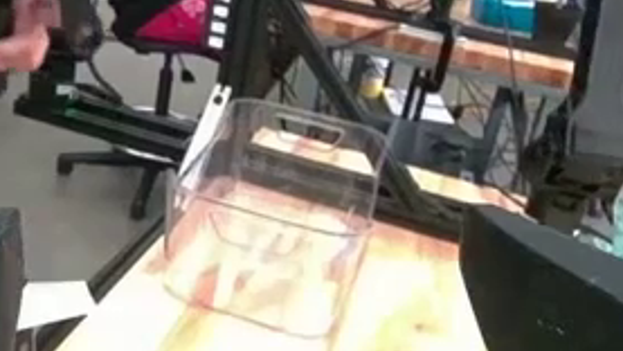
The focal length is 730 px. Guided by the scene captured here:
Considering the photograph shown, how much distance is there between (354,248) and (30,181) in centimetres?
221.0

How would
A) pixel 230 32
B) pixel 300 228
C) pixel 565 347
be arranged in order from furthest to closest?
1. pixel 230 32
2. pixel 300 228
3. pixel 565 347

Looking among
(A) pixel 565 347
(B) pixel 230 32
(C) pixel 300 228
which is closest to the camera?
(A) pixel 565 347

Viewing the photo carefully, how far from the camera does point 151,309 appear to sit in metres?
0.599

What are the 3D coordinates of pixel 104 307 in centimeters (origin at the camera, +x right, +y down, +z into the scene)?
(-16.8, 10.7, 58.7)

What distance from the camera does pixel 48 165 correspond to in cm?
267.3

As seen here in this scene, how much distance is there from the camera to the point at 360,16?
1.887m

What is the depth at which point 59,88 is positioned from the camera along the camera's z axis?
0.893 meters

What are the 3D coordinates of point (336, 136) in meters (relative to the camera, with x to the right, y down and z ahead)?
(0.024, -0.044, 0.818)

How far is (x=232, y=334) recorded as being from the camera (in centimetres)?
59.5

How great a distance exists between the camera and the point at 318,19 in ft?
6.012

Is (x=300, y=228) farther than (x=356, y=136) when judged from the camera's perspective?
No

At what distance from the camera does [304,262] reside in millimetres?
585

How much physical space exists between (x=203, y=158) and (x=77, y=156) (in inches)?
80.63

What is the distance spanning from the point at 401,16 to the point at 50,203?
132.3 cm

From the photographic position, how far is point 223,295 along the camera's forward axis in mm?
612

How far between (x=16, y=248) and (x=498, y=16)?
2.016 meters

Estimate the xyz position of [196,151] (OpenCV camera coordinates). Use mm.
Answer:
(-120, -25, 756)

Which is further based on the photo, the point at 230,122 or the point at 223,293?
the point at 230,122

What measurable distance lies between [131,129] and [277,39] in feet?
0.763

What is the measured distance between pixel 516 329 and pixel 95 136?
86.0cm

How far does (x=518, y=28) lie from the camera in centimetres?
201.5
